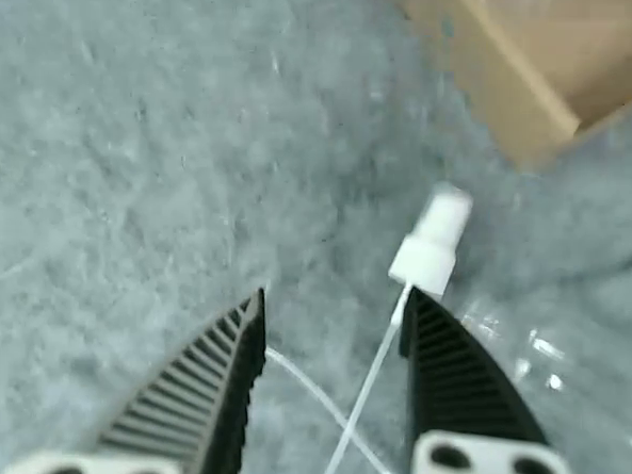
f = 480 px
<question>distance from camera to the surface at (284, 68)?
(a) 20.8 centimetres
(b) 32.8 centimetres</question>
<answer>(a)</answer>
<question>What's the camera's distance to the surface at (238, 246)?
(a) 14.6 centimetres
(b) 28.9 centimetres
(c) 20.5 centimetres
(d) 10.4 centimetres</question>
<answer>(c)</answer>
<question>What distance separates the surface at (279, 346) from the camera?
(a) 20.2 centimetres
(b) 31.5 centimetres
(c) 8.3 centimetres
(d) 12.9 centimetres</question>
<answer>(a)</answer>
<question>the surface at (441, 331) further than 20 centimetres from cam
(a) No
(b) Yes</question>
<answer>(a)</answer>
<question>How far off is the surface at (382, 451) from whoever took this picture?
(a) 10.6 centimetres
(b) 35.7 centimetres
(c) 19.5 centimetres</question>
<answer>(c)</answer>
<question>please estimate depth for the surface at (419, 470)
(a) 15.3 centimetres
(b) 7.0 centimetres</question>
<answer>(b)</answer>
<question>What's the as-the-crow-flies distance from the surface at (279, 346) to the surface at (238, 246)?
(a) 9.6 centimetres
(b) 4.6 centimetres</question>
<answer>(b)</answer>
